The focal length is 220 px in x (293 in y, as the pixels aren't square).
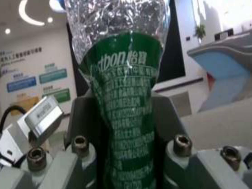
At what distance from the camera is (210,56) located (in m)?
6.41

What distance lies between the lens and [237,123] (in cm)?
202.8

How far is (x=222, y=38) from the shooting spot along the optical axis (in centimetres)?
646.1

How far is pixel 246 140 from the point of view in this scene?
1.58 m

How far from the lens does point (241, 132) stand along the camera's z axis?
1.77 m

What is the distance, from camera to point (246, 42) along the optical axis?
6.01m

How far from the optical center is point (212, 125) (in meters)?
2.14

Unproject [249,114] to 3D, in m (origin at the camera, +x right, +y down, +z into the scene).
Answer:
(1.143, 0.144, 2.198)

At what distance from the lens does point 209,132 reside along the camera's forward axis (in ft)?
6.41

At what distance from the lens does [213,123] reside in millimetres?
2198
